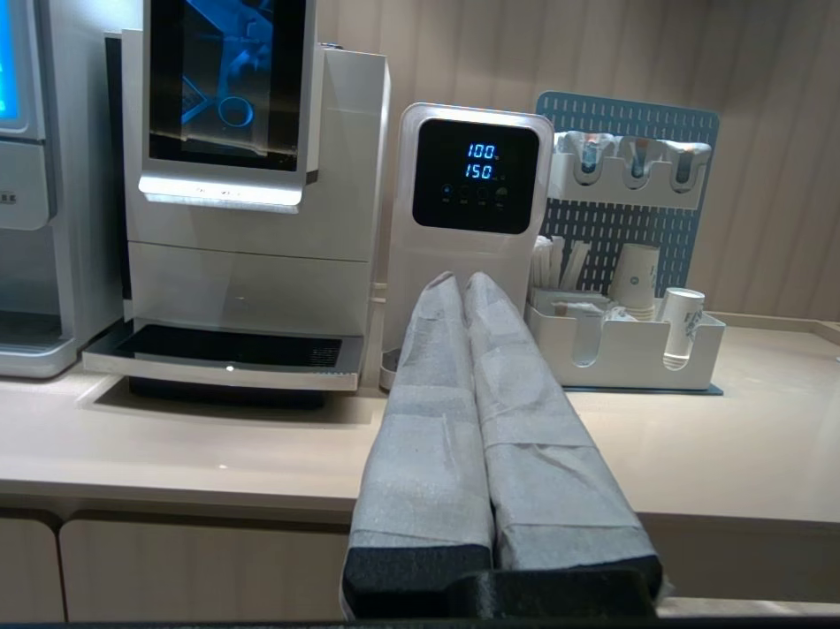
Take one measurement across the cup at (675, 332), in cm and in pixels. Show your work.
Physical size ≈ 11.1 cm
Opposite edges: (666, 366), (687, 289)
Apparent size = √((687 - 666)² + (366 - 289)²) = 80 px
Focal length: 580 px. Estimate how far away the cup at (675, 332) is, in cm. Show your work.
Depth = focal length × physical size / apparent size = 580 × 11.1 / 80 = 80.5 cm
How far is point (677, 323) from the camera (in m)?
0.812
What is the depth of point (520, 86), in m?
1.068
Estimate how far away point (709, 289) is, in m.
1.214
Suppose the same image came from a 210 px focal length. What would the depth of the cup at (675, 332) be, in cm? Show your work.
Depth = focal length × physical size / apparent size = 210 × 11.1 / 80 = 29.1 cm
